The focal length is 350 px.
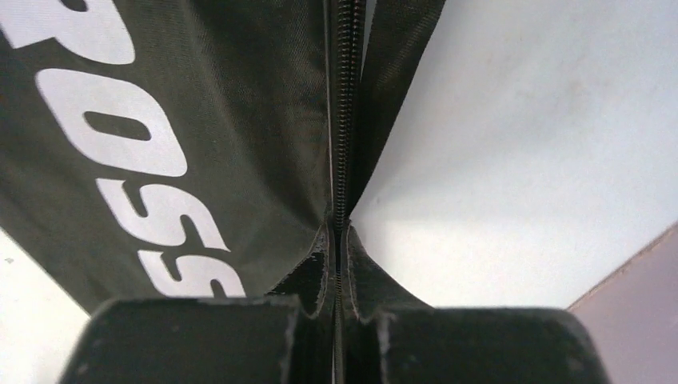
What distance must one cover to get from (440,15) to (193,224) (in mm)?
140

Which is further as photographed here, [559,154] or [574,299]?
[574,299]

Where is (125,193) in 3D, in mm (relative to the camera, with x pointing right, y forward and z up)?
(-102, 161, 0)

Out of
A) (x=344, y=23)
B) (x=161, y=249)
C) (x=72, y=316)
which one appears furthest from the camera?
(x=72, y=316)

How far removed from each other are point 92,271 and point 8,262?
0.162 feet

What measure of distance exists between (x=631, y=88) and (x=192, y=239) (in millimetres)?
199

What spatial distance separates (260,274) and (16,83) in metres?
0.131

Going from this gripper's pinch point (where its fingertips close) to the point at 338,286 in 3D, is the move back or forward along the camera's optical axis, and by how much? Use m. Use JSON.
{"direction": "back", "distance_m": 0.064}

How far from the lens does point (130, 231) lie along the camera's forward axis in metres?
0.174

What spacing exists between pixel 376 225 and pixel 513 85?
0.271ft

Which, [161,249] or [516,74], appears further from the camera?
[161,249]

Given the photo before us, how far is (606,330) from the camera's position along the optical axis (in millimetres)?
201

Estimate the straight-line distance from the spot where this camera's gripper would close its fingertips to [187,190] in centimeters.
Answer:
7.2

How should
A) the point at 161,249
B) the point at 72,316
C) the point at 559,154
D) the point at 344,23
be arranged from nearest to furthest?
the point at 344,23
the point at 559,154
the point at 161,249
the point at 72,316

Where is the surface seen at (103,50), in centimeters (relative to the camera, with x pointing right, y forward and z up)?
(-8.8, 12.6, 5.3)

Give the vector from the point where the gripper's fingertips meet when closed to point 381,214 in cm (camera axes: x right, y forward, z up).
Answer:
(2.0, 1.3, 0.7)

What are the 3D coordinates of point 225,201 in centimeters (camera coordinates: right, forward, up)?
(-5.4, 16.0, -0.4)

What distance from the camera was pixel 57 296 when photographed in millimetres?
207

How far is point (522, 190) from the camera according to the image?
0.151 meters

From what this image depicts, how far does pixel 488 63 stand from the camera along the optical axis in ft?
0.406

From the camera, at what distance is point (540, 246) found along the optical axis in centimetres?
16.8

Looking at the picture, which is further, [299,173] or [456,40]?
[299,173]

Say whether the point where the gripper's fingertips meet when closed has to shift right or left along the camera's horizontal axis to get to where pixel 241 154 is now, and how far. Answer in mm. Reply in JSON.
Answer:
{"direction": "left", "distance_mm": 41}

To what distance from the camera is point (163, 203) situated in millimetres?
163

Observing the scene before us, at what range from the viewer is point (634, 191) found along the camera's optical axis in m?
0.149

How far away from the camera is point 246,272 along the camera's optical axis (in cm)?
18.4
